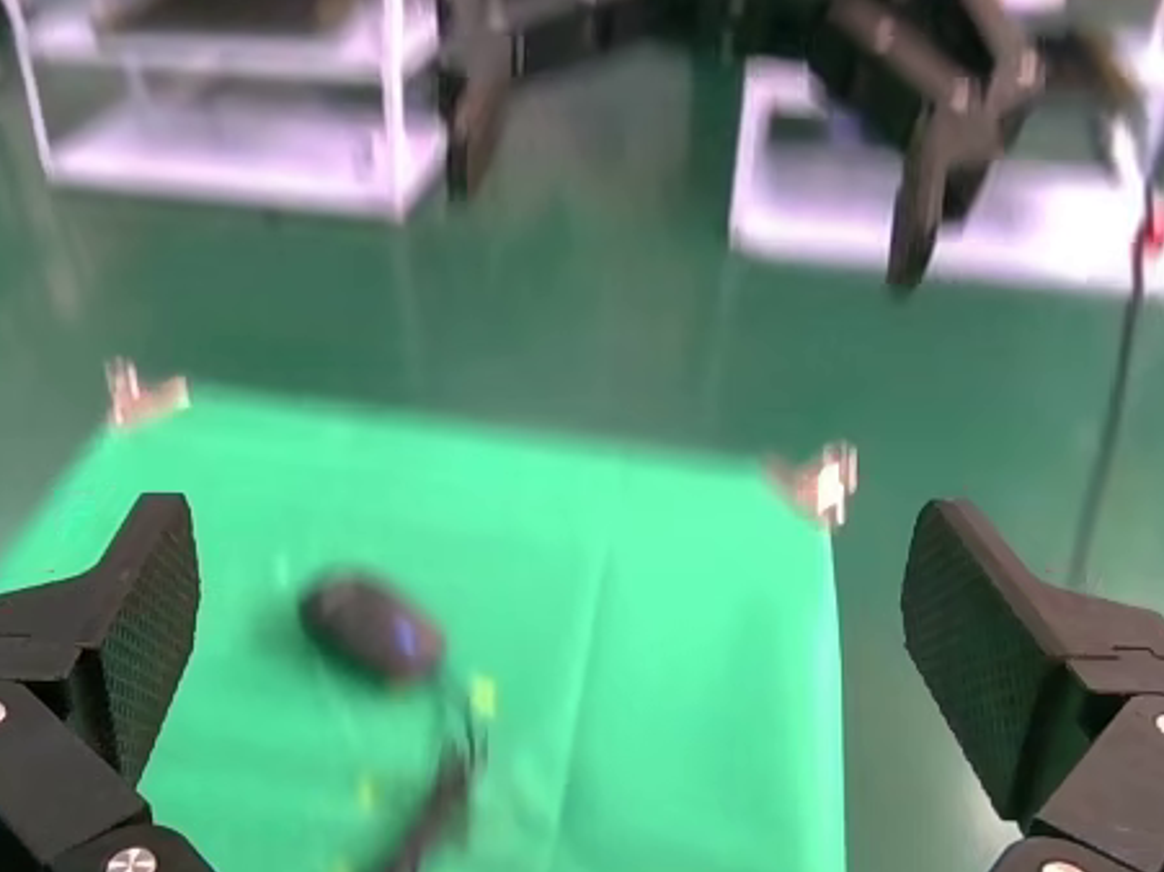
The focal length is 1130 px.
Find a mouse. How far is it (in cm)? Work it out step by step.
Pixel: (370, 628)
Endpoints: (313, 589), (438, 672)
Size in the image = √((438 - 313)² + (672 - 589)²) = 150 px
Real size ≈ 9.4 cm
Depth = focal length · real size / size in the image = 1130 · 9.4 / 150 = 70.8 cm
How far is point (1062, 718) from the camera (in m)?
0.12
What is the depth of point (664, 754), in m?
0.64
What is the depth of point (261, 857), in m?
0.60
